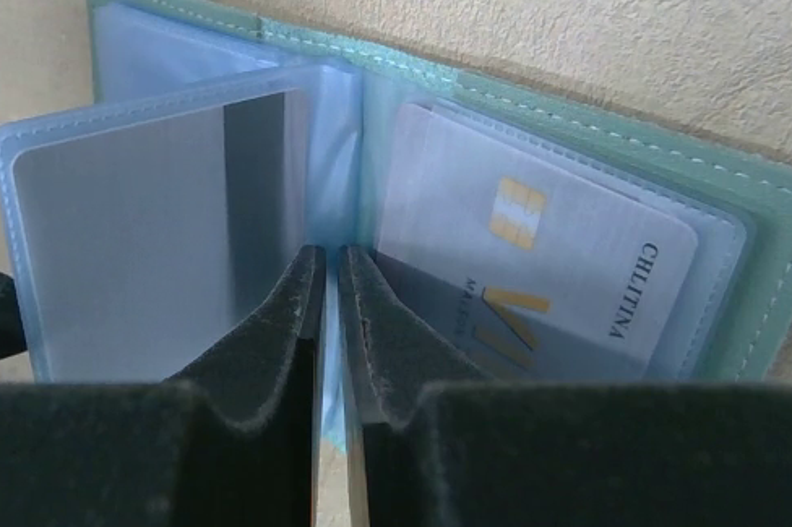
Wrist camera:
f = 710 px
Measured left/right from the fingertips, the pale VIP credit card sits 1.3 in to the right.
